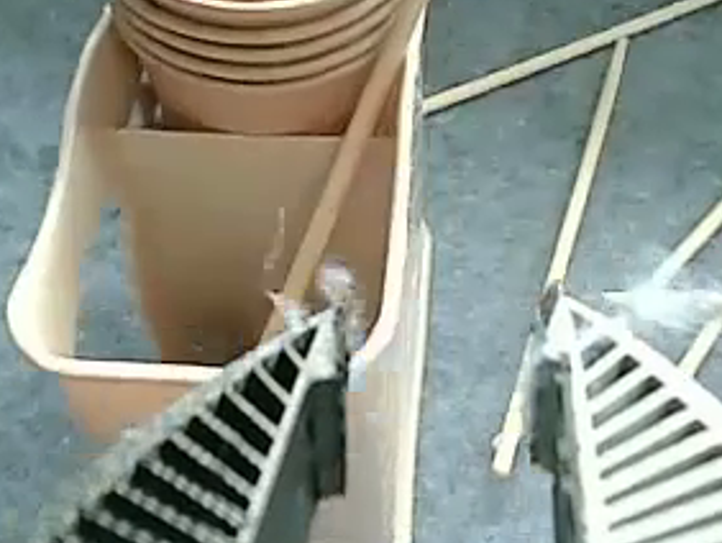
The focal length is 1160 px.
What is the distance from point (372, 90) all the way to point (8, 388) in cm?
17.8

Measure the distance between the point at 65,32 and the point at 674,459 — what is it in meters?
0.406

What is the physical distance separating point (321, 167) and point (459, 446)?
4.79 inches

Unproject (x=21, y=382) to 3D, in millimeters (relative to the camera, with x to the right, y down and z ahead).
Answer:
(-111, 36, 391)

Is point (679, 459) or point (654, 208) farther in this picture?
point (654, 208)

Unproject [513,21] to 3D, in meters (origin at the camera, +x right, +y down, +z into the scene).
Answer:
(0.062, -0.102, 0.468)

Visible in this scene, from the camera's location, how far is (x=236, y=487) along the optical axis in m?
0.108

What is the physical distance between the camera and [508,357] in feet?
1.307

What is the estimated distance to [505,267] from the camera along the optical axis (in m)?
0.413

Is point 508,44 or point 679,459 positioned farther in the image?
point 508,44

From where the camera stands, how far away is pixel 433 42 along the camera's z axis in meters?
0.459

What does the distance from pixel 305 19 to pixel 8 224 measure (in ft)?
0.680

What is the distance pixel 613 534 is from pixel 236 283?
0.261 metres

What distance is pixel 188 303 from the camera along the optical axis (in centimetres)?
36.2

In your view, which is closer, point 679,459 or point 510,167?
point 679,459

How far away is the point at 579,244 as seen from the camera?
16.56 inches

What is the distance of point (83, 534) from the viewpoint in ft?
0.327

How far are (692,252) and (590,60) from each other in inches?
3.64

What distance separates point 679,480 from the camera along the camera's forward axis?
103mm

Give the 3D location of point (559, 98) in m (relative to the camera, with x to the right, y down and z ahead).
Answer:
(0.078, -0.068, 0.451)

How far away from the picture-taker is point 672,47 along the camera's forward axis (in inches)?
18.41
